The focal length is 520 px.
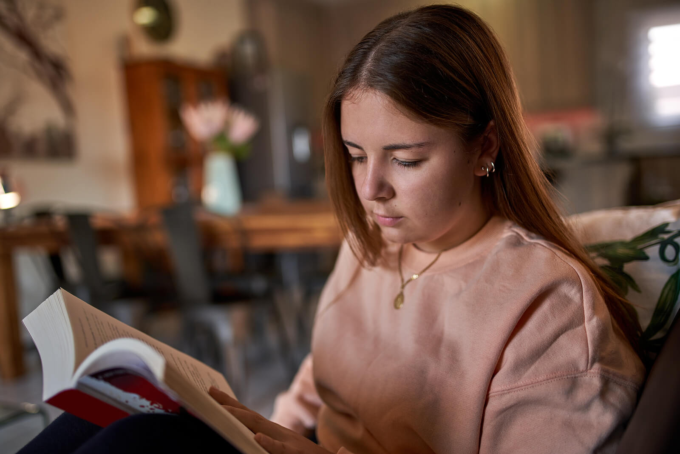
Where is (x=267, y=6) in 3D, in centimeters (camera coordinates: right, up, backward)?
(-80, 242, -572)

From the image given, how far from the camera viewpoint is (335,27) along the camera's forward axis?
6.29m

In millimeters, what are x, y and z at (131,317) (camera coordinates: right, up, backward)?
(-988, -426, -2463)

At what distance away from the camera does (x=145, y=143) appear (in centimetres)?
426

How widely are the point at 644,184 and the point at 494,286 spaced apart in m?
1.85

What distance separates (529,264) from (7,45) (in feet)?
12.1

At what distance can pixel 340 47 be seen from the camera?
6.27m

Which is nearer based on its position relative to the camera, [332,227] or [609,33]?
[332,227]

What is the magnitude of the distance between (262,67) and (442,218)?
3069 mm

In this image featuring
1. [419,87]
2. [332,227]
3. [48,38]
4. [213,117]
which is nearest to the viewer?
[419,87]

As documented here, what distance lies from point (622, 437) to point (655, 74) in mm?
5208

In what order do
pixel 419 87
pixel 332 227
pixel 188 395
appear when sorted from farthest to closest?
1. pixel 332 227
2. pixel 419 87
3. pixel 188 395

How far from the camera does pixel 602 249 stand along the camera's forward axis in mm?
768

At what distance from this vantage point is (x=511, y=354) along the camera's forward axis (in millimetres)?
612

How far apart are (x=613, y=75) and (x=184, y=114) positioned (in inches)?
154

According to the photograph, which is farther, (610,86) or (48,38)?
(610,86)

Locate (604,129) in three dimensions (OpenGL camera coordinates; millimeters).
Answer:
(2512, 920, -4945)

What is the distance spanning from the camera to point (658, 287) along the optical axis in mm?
682

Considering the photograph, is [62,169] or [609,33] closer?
[62,169]

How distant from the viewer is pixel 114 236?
255 cm

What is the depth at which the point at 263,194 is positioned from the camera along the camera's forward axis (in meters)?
4.80

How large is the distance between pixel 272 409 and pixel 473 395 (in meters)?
1.58

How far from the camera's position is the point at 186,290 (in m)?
2.13
